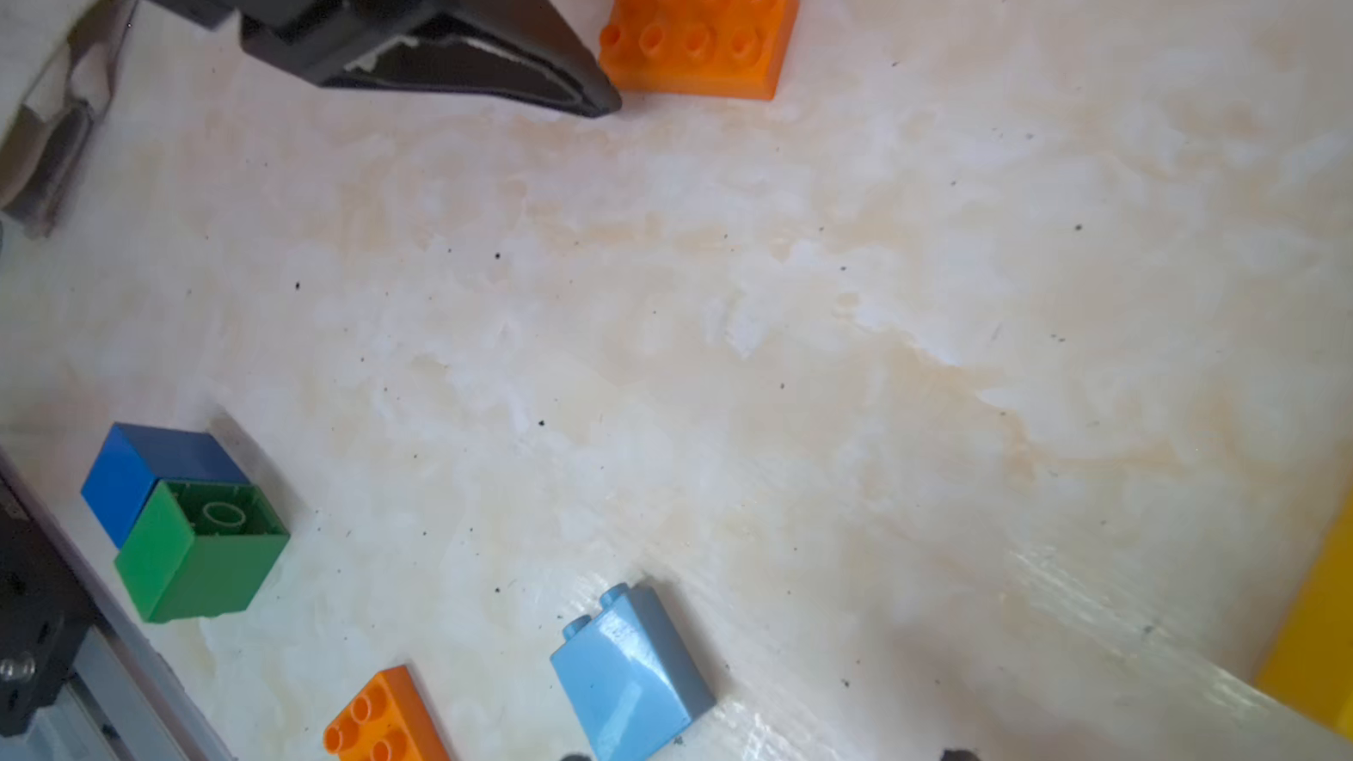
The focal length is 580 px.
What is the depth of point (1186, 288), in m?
0.14
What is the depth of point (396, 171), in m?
0.24
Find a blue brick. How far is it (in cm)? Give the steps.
Location: (631, 681)
Edge pixels: (572, 707), (683, 646)
Span in the image = sqrt((683 - 572)^2 + (707 - 646)^2) = 127 px
Physical span ≈ 3.6 cm
Distance = focal length * physical span / span in the image = 580 * 3.6 / 127 = 16.4 cm
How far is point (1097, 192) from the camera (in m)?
0.15
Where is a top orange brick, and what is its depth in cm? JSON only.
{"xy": [695, 36], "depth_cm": 18.4}
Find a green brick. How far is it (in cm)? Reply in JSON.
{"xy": [196, 570], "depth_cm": 21.6}
